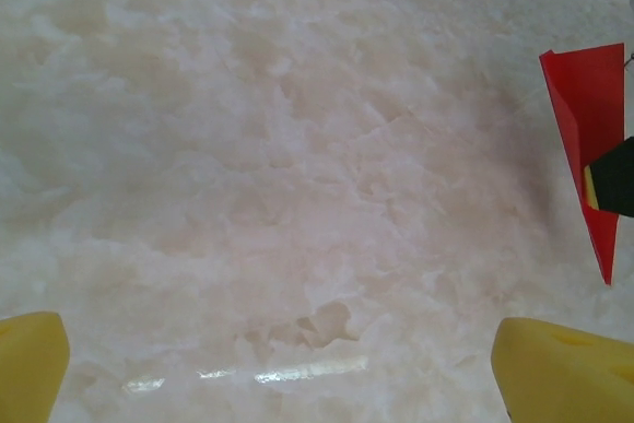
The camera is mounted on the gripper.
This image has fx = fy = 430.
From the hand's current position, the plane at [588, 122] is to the right.
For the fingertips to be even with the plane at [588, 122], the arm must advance 23.5 centimeters.
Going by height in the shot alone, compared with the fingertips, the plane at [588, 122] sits higher.
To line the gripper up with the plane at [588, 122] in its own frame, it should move 22.9 centimeters right and 2.9 centimeters down.
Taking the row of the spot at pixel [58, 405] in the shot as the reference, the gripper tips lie above it.
